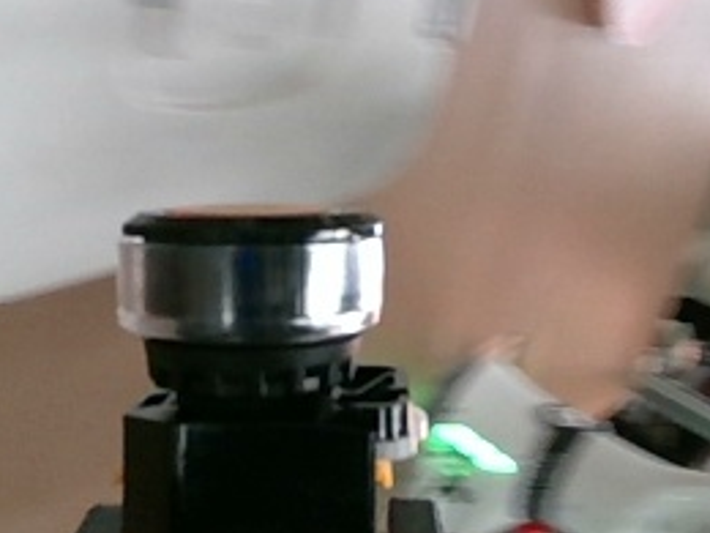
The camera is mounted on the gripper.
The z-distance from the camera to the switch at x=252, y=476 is 14.0 cm.
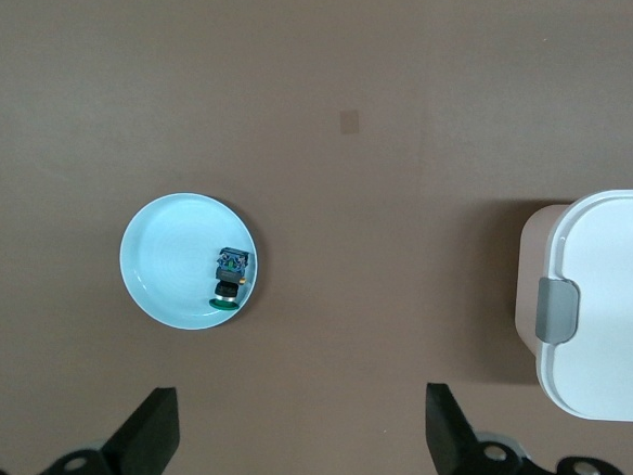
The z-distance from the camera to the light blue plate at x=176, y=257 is 57.9 cm.
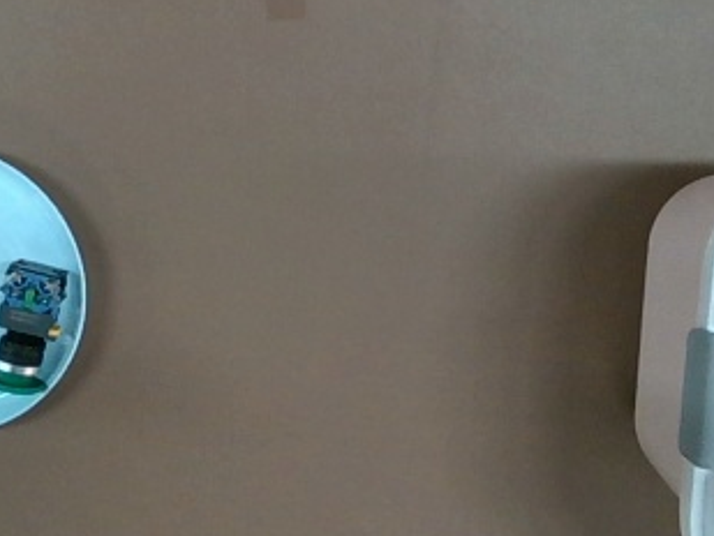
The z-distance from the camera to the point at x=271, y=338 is 57.0 cm.
